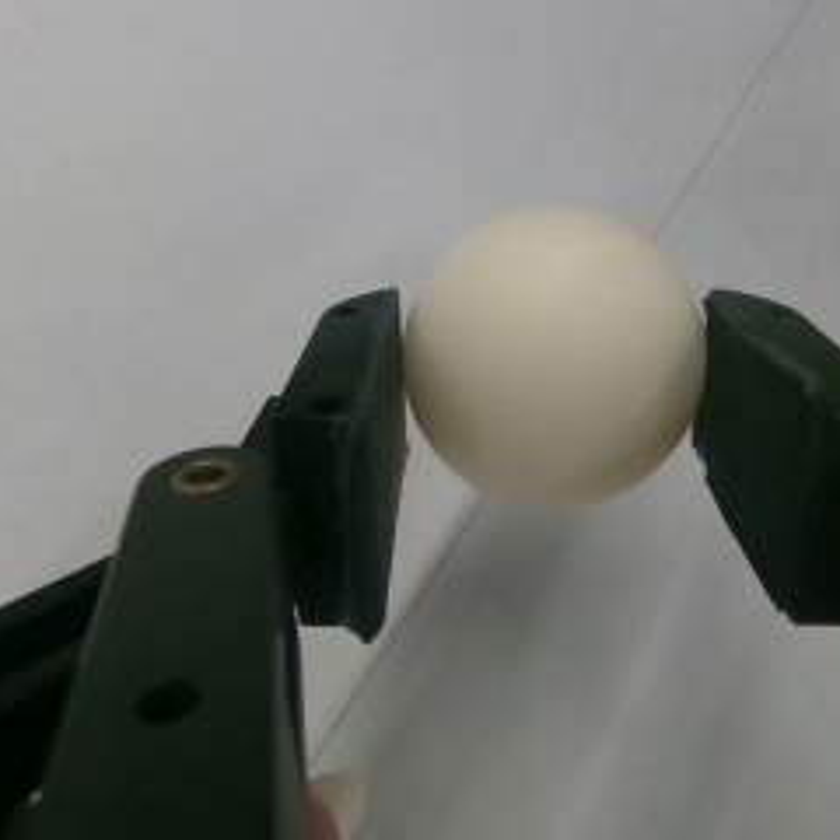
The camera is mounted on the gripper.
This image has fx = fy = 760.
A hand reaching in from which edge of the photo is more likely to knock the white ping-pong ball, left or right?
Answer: Right.
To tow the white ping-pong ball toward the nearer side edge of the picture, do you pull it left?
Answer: No.
